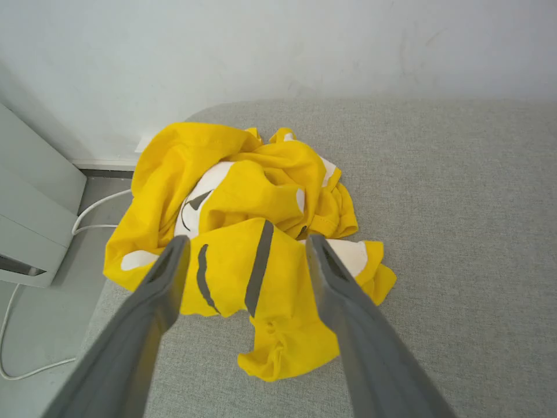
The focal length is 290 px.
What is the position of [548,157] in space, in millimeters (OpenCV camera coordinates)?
(251, -48, 273)

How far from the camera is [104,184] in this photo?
863mm

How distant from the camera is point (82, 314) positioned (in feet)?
2.186

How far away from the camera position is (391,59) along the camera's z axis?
426 mm

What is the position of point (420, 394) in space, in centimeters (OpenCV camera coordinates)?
(2.7, 3.5, 5.6)

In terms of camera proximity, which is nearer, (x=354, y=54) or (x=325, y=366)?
(x=325, y=366)

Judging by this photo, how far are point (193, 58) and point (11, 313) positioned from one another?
801 mm

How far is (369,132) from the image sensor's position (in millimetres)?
320

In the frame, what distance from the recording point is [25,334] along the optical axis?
65.9 cm

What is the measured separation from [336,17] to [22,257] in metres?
0.801

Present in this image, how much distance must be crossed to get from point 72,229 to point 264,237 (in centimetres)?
83.6

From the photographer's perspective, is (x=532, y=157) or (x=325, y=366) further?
(x=532, y=157)

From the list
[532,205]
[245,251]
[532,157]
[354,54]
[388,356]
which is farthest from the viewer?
[354,54]

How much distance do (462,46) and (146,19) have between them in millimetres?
460

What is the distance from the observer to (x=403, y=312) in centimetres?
21.0

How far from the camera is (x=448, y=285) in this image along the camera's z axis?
215 millimetres

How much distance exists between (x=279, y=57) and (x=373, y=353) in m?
0.468

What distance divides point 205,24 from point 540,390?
1.731 feet

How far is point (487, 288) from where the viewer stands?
21.1cm

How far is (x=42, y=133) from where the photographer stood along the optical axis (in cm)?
72.5

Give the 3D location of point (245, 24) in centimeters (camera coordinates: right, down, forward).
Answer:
(-4.9, -27.0, 40.7)

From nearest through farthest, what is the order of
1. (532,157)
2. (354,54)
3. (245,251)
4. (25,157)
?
1. (245,251)
2. (532,157)
3. (354,54)
4. (25,157)
